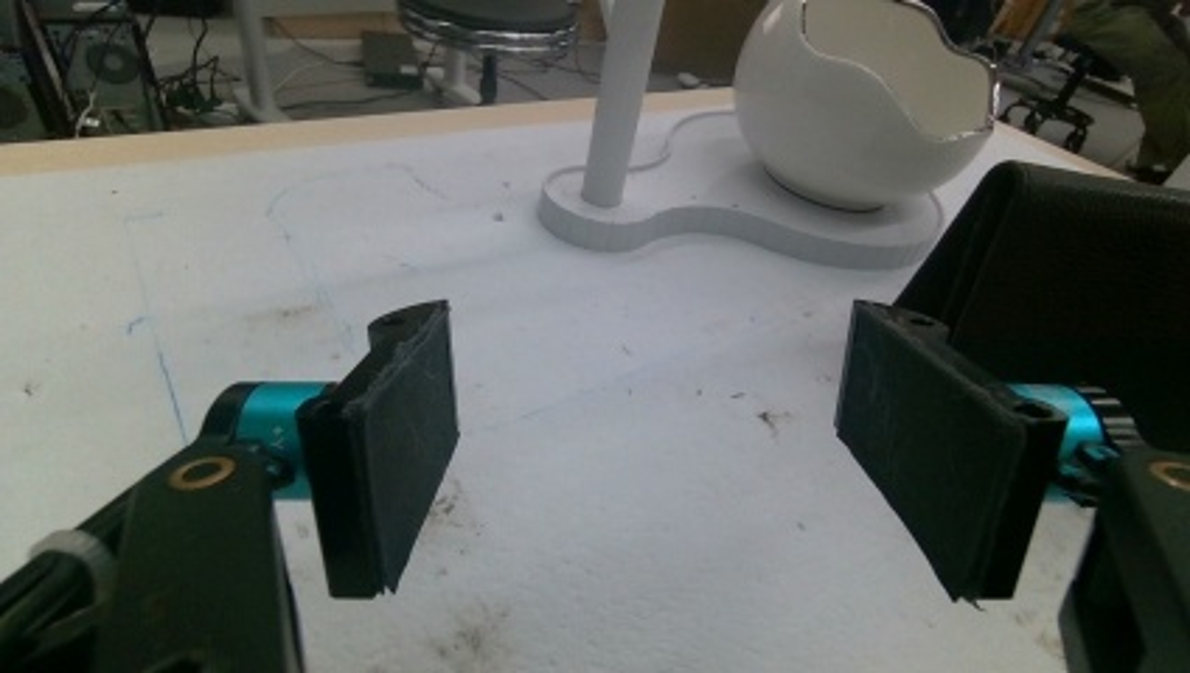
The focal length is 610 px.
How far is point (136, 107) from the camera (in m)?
1.277
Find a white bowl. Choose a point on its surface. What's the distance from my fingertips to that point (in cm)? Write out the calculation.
Where the fingertips would meet: at (647, 376), depth ≈ 11.4 cm
White bowl: at (865, 102), depth ≈ 27.3 cm
Ahead = object depth - fingertip depth = 27.3 - 11.4 = 15.9 cm
Right of the fingertips ≈ 11.2 cm
Down from the fingertips ≈ -11.3 cm
Distance = √(ahead² + right² + down²) = √(15.9² + 11.2² + (-11.3)²) = 22.5 cm
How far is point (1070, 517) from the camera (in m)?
0.212
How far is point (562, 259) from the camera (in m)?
0.278
